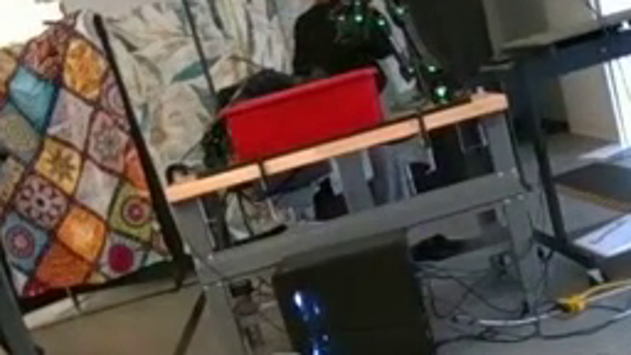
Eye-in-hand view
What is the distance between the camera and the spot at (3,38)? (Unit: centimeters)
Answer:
about 512.3 cm
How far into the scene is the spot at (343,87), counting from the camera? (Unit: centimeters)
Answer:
about 278.8 cm
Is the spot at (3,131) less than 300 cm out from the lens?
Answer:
no
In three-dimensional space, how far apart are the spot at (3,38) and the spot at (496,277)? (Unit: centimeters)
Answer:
about 350.2 cm
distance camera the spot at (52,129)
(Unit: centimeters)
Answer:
about 518.4 cm
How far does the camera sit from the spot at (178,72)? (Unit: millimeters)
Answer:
about 5095 mm
